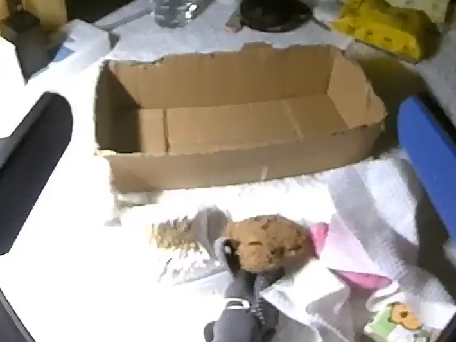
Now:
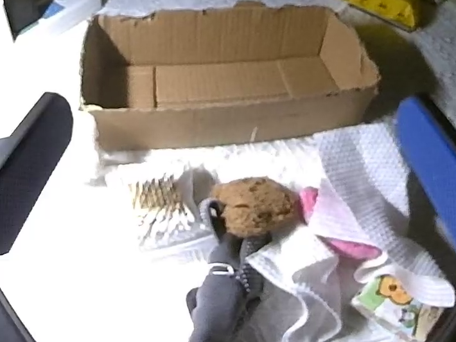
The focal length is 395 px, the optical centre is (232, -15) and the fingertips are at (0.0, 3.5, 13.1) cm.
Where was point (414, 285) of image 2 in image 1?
[424, 311]
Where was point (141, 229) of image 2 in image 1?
[157, 267]
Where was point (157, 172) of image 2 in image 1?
[171, 213]
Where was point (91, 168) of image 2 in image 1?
[107, 211]
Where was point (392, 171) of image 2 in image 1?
[399, 204]
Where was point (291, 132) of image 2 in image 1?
[301, 170]
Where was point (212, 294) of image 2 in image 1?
[228, 327]
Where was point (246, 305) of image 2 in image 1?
[261, 336]
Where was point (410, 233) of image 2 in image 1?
[419, 262]
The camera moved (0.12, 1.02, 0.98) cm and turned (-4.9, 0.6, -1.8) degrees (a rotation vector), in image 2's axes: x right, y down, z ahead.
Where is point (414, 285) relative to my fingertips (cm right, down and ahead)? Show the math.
In image 1: (424, 311)
Lens distortion: too large to triangulate
Estimated depth ~ 18.0 cm
Right of the camera ~ 11.8 cm
Down from the camera ~ 19.4 cm
From the fingertips = (right, down, depth) - fingertips = (11.8, 19.4, 18.0) - (0.0, 3.5, 13.1) = (11.8, 15.9, 4.9) cm
Would the fingertips close on that exact spot? no
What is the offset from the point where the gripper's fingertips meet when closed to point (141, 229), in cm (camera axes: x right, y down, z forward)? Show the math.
In image 1: (157, 267)
Lens distortion: too large to triangulate
Estimated depth ~ 23.2 cm
Right of the camera ~ -6.3 cm
Down from the camera ~ 17.0 cm
From the fingertips = (right, down, depth) - fingertips = (-6.3, 17.0, 23.2) - (0.0, 3.5, 13.1) = (-6.3, 13.5, 10.1) cm
Would the fingertips close on that exact spot? no
